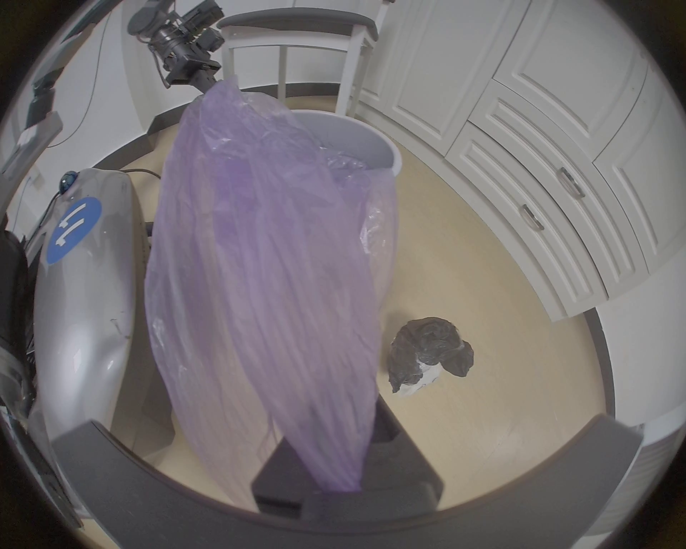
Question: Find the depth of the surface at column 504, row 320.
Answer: 42.5cm.

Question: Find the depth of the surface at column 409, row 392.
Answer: 28.3cm.

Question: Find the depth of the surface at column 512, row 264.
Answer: 54.5cm.

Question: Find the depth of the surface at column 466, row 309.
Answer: 41.4cm.

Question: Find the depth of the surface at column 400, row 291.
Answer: 40.0cm.

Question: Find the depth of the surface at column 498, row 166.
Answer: 46.2cm.

